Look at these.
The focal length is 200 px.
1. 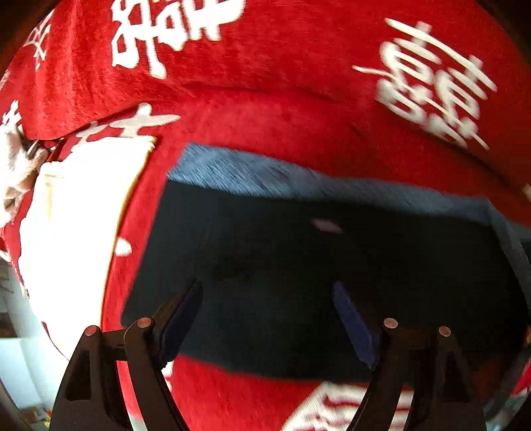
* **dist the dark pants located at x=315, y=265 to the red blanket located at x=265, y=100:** 21.0 cm
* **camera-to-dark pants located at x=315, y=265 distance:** 14.9 cm
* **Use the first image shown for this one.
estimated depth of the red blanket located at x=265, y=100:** 22.6 cm
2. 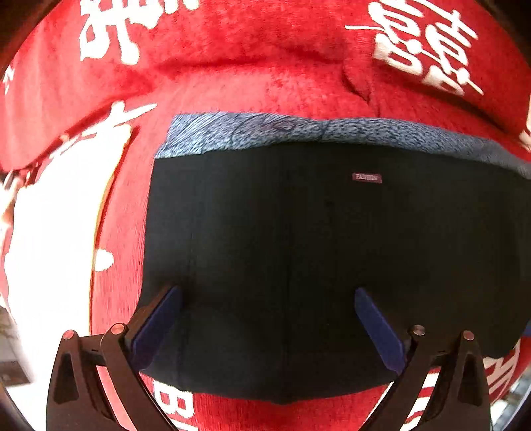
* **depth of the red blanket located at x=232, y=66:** 17.6 cm
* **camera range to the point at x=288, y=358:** 9.3 cm
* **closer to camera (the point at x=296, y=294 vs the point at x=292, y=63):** The point at x=296, y=294
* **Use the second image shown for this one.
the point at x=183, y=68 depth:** 17.2 cm
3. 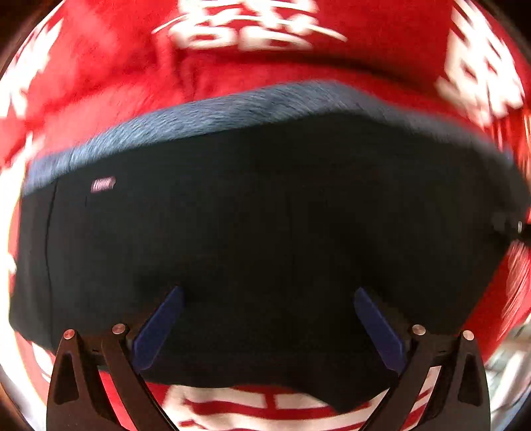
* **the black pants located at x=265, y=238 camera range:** 12.5 cm
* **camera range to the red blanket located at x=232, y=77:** 15.7 cm
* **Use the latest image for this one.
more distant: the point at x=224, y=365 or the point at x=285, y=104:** The point at x=285, y=104
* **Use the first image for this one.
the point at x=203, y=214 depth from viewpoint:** 16.8 cm
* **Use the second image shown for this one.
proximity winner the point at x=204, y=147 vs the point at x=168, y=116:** The point at x=204, y=147
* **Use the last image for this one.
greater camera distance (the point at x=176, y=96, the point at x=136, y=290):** The point at x=176, y=96
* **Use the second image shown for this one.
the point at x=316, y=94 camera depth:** 16.3 cm
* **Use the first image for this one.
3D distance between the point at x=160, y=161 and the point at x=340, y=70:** 22.2 cm
